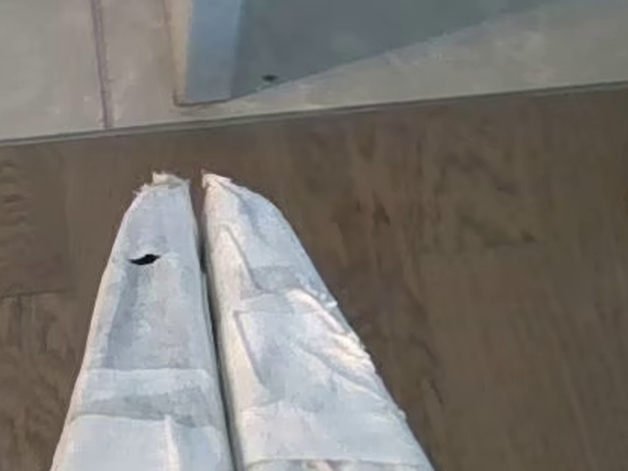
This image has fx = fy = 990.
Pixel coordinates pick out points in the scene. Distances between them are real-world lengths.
| dist the spot at (475, 41) to the spot at (475, 153) | 110 millimetres |
| nearest to cam (the spot at (578, 411)|the spot at (624, 18)) | The spot at (578, 411) |
| the spot at (386, 97) range from camera | 849 millimetres |
